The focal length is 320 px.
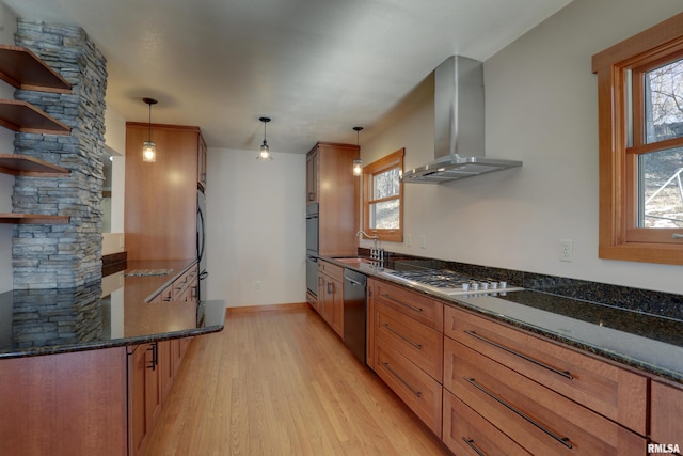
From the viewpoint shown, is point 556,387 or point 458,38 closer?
point 556,387

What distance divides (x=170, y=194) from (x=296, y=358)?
2319 mm

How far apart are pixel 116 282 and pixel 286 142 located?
111 inches

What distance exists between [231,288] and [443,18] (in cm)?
420

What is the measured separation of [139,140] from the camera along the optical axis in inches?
141

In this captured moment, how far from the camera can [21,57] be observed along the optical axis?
5.04ft

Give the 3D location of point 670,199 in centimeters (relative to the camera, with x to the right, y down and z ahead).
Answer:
(141, -12, 135)

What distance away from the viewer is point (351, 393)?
94.8 inches

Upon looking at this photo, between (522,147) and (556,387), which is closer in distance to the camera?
(556,387)

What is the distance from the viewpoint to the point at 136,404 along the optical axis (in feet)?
4.34

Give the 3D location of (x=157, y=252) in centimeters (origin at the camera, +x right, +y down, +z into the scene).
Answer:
(-209, 28, 359)

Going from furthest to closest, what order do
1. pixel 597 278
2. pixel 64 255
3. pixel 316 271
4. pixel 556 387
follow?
pixel 316 271, pixel 64 255, pixel 597 278, pixel 556 387

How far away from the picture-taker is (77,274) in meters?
1.92

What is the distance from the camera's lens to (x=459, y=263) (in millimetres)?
2545

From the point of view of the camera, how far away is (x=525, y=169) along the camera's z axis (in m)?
1.97

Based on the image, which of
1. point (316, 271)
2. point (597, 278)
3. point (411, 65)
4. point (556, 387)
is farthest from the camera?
point (316, 271)

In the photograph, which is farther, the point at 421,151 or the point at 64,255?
the point at 421,151

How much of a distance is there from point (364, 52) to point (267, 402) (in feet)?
8.31

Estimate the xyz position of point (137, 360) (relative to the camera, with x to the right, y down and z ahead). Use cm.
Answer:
(-85, 55, 132)

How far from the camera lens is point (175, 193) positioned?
3660mm

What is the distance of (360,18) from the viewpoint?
5.84ft

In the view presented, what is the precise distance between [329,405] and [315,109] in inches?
103

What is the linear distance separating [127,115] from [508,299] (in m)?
3.88
